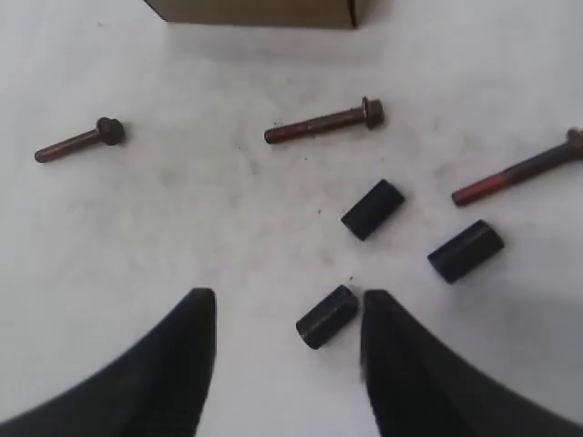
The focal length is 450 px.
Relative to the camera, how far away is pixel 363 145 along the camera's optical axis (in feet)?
0.876

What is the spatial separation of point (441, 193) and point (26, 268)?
0.935 ft

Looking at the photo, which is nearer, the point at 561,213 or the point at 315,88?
the point at 561,213

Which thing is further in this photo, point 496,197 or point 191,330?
point 496,197

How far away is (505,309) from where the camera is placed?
8.74 inches

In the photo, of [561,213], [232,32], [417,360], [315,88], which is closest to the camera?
[417,360]

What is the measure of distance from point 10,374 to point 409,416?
0.315 meters

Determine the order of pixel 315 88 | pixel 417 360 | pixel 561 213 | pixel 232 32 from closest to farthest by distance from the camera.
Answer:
1. pixel 417 360
2. pixel 561 213
3. pixel 315 88
4. pixel 232 32

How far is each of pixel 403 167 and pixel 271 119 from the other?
0.295ft

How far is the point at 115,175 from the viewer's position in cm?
31.6

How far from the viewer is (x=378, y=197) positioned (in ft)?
0.796

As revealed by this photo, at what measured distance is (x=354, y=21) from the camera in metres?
0.280

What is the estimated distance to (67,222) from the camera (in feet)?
1.045

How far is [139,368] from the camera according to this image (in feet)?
0.255

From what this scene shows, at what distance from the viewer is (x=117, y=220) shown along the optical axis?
30.6 centimetres

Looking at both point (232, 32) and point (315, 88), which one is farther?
point (232, 32)

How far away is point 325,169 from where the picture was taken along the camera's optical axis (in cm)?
27.0

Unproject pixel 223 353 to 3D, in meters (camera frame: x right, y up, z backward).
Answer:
(-0.041, -0.090, -0.261)

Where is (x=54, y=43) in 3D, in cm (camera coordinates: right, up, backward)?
(-19.4, 12.6, -36.6)

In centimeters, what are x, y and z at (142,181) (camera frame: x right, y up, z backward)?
(-10.4, 1.2, -30.8)

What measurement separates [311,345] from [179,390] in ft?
0.528

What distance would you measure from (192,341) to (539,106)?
22.9cm

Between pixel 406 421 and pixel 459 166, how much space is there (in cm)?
18.6
